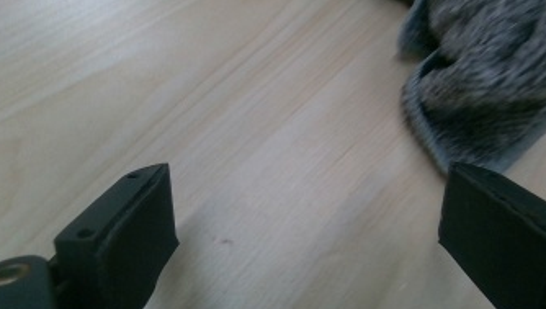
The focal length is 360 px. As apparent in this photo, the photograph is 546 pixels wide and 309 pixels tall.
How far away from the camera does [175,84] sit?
0.14 meters

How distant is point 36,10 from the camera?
6.30 inches

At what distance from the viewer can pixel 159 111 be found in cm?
13.7

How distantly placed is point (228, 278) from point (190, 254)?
1.4 centimetres

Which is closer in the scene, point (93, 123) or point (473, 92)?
point (473, 92)

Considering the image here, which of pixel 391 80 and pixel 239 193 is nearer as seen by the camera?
pixel 239 193

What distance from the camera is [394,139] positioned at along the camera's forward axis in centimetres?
13.7

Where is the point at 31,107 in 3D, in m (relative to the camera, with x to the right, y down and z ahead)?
(-0.092, -0.018, 0.135)

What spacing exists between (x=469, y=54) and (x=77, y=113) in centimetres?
13.7

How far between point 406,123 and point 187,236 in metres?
0.09

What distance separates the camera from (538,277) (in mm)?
63

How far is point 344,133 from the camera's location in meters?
0.14

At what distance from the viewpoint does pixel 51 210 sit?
0.12m

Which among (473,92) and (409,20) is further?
(409,20)

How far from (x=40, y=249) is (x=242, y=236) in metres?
0.06

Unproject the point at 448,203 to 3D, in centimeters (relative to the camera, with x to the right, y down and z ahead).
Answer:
(4.6, 1.3, 9.2)

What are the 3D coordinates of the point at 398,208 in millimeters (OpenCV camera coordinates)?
(44, 19, 124)

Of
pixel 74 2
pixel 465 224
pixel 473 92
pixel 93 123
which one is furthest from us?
pixel 74 2

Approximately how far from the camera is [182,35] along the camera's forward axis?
0.16 metres

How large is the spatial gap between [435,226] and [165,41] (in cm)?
13.1

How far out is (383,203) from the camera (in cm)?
12.4

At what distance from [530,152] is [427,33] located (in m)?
0.06

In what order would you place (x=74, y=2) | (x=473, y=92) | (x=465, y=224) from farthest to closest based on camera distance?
(x=74, y=2) → (x=473, y=92) → (x=465, y=224)
